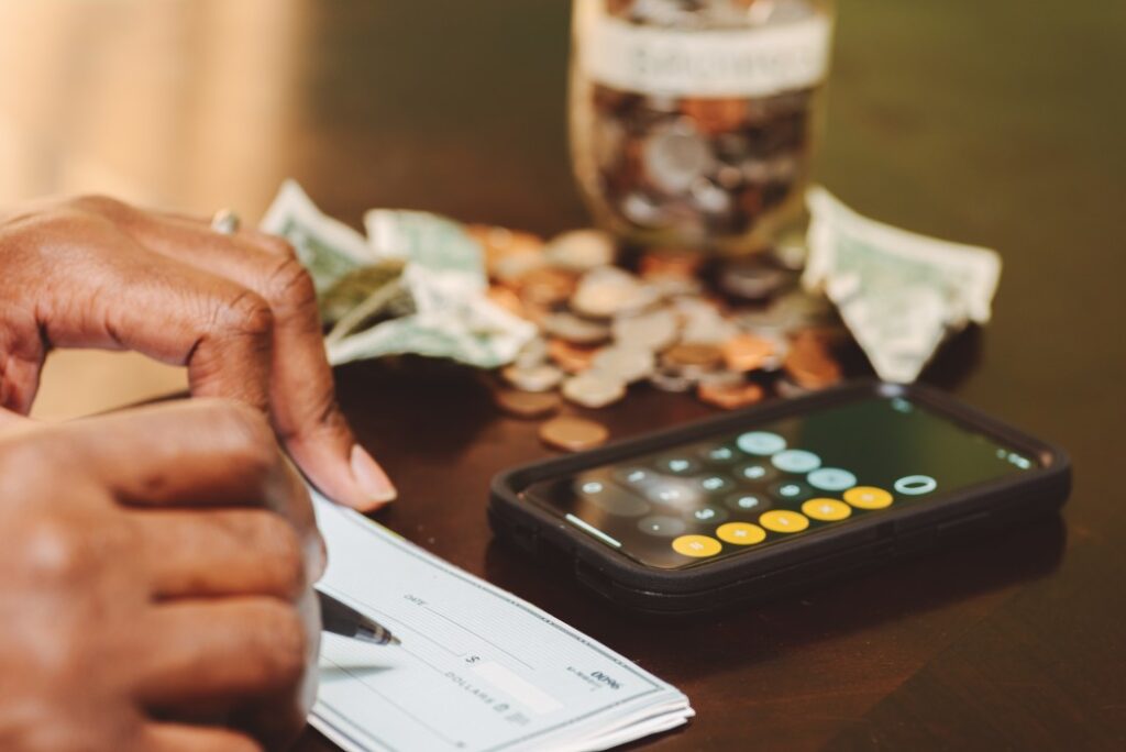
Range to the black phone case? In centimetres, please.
50.6

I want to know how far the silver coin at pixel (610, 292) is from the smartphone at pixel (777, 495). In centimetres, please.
16.0

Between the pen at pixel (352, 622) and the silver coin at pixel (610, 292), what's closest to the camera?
pen

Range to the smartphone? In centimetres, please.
53.8

